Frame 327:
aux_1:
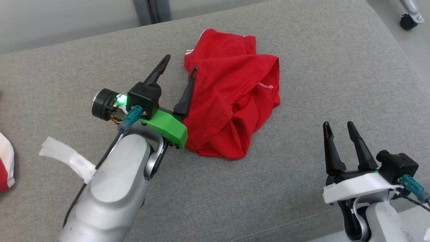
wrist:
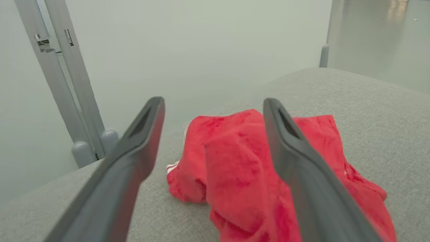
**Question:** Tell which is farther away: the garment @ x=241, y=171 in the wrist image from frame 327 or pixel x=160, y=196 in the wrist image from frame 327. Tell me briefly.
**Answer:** Pixel x=160, y=196 in the wrist image from frame 327.

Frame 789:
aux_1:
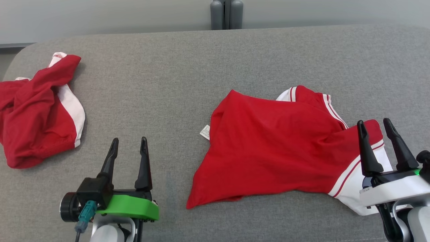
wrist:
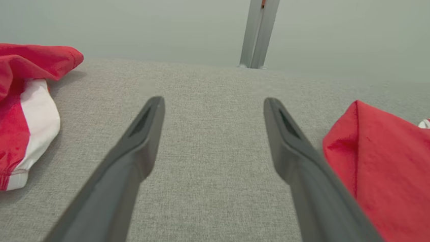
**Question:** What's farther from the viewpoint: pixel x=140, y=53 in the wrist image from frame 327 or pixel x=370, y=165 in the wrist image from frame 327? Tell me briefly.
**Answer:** Farther: pixel x=140, y=53 in the wrist image from frame 327

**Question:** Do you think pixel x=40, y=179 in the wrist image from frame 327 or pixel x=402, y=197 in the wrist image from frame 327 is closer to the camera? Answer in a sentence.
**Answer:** Pixel x=402, y=197 in the wrist image from frame 327 is nearer the lens.

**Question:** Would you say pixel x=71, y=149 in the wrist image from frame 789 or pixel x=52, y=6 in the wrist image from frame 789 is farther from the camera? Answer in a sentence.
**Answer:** Pixel x=52, y=6 in the wrist image from frame 789, it's more distant.

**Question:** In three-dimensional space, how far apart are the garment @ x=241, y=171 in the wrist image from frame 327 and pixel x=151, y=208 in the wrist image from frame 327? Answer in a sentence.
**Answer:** My estimate is 16.3 cm.

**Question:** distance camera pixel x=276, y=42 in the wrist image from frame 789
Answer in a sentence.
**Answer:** Its depth is about 71.5 cm.

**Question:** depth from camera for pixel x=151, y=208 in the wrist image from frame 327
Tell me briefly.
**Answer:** Roughly 27.4 cm.

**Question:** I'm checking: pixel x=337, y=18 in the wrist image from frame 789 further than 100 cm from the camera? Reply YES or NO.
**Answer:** NO.

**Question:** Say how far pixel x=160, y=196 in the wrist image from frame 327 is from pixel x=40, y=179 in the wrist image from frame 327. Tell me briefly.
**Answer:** Approximately 45.2 cm.

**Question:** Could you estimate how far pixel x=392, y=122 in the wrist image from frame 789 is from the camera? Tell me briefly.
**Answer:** 24.4 cm from the camera.

